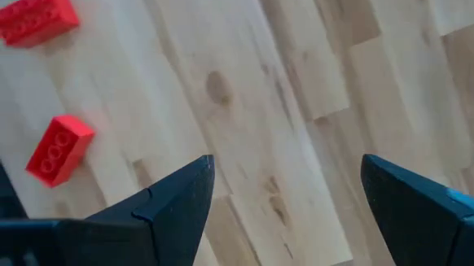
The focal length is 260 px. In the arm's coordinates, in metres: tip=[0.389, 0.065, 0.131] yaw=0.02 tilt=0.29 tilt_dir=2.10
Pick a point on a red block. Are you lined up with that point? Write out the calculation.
Red block: at (68, 136)
Going straight down, the gripper lands at: (299, 124)
Gap right in the image ≈ -0.212 m
Gap up in the image ≈ -0.013 m
Image right, in the arm's axes = (cos(yaw), sin(yaw)) = (cos(0.02), sin(0.02)) = (1.000, 0.020)
Image up, in the arm's axes = (-sin(yaw), cos(yaw)) = (-0.020, 1.000)
Move = gap right × image right + gap up × image up = -0.212 × (1.000, 0.020) + (-0.013) × (-0.020, 1.000) = (-0.212, -0.017) m
Goal = tip + move = (0.389, 0.065) + (-0.212, -0.017) = (0.177, 0.048) m
Distance to move = √((-0.212)² + (-0.017)²) = 0.213 m
Lined up (within 0.02 m)? 0.213 ≥ 0.02, so no
